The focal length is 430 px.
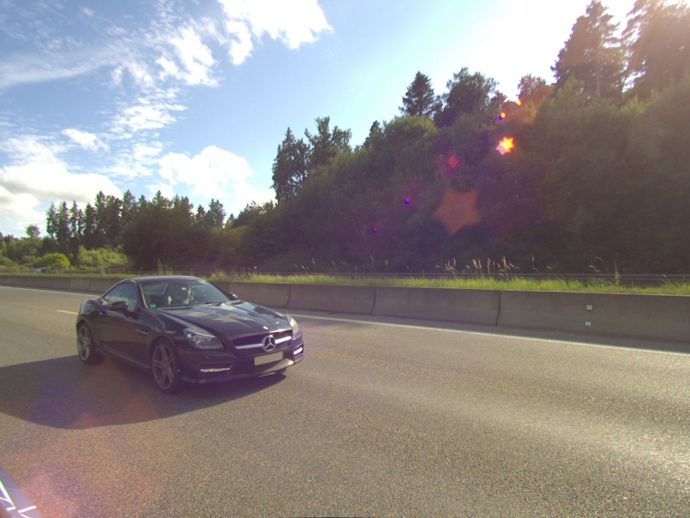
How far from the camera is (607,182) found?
26.3 m

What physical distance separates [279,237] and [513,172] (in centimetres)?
2886

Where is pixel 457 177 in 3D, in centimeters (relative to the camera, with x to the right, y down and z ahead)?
(872, -614, 3357)

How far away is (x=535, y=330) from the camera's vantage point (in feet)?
29.7

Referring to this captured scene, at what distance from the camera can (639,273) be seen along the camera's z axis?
26.2 meters

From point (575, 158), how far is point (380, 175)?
17404 millimetres

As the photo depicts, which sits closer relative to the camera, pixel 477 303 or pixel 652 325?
pixel 652 325

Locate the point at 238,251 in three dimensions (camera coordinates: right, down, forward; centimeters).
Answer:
(-1482, -109, 5913)

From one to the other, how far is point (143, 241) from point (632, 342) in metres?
68.6

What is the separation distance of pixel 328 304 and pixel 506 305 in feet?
17.5

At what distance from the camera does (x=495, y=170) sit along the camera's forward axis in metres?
31.3

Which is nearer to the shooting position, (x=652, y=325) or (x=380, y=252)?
(x=652, y=325)

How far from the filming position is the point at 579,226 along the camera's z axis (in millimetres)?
28222

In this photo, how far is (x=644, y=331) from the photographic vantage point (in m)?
8.10

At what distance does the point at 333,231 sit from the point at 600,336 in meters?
33.1

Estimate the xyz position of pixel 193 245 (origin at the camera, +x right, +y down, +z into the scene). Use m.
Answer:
(-22.38, -1.95, 62.92)

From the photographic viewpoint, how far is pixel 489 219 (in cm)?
3026

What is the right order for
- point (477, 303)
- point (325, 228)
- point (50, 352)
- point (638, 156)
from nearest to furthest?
point (50, 352) → point (477, 303) → point (638, 156) → point (325, 228)

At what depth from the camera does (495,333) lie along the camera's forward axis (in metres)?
8.72

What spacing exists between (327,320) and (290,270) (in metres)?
34.4

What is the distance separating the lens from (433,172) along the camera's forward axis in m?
35.6

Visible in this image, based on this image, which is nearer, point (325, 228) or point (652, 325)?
point (652, 325)

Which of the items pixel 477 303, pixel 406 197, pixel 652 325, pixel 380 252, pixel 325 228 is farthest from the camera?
pixel 325 228
